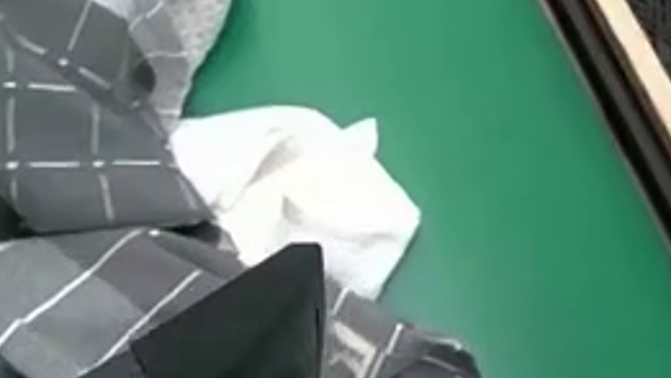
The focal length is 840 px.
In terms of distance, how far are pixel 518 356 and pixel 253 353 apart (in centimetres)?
33.6

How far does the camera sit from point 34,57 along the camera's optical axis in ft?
1.12

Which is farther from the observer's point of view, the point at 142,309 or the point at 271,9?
the point at 271,9

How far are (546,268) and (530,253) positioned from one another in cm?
1.1

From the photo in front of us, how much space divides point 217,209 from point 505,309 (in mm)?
145

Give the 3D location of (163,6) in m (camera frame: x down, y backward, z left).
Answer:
(-0.086, -0.401, 0.079)

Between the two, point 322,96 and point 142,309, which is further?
point 322,96

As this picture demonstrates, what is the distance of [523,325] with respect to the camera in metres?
0.40

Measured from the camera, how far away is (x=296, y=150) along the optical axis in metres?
0.41

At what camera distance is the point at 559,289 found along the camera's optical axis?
0.41m

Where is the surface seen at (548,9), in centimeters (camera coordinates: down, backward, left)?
(-10.4, -46.4, -12.3)

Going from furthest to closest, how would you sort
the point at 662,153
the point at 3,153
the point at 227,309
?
the point at 662,153 → the point at 3,153 → the point at 227,309

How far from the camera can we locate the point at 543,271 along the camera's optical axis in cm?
41.0

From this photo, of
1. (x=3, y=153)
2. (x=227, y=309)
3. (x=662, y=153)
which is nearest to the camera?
(x=227, y=309)

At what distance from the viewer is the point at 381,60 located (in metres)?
0.46

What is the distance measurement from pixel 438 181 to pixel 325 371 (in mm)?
125

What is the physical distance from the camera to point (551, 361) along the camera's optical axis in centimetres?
39.5

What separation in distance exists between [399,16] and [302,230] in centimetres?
14.6

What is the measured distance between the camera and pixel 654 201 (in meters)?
0.42

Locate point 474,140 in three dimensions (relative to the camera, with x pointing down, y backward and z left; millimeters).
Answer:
(-26, -437, -74)

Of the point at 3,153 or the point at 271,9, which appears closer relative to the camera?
the point at 3,153

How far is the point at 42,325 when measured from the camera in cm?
32.6
